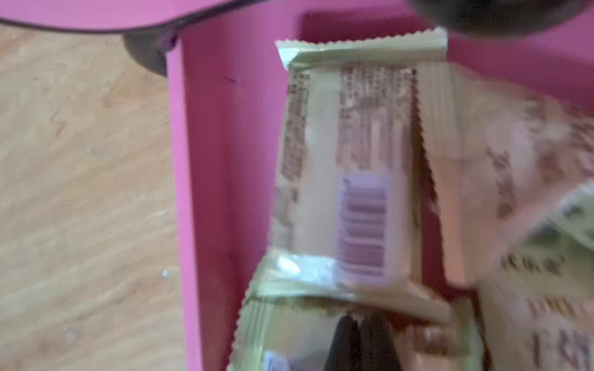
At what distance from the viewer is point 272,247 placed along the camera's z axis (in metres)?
0.10

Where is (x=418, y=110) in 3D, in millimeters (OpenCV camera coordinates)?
(34, -19, 94)

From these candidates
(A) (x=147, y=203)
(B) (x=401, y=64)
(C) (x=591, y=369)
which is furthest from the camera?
(A) (x=147, y=203)

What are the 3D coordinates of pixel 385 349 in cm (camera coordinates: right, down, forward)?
(2.0, 3.3, 8.3)

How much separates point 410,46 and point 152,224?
0.13m

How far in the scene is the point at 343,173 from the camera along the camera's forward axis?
0.10m

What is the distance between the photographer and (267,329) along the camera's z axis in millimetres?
106

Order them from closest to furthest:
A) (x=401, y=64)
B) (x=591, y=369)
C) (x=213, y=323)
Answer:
(x=591, y=369) < (x=401, y=64) < (x=213, y=323)

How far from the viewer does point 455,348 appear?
90 mm

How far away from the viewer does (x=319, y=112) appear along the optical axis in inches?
4.00

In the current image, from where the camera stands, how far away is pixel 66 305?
19.7 centimetres

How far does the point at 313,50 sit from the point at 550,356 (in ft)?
0.31

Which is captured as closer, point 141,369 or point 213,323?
point 213,323

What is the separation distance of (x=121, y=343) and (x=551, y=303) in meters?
0.17

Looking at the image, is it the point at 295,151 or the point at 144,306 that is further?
the point at 144,306

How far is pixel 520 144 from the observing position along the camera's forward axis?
8.1cm

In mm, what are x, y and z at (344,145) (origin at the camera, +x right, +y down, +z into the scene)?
(13, -11, 98)

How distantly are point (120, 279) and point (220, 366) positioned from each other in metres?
0.08

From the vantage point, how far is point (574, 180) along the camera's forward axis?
0.07 metres

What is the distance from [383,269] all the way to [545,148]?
1.92 inches

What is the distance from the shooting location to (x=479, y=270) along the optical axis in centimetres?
8.5

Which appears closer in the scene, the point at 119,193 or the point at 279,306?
the point at 279,306
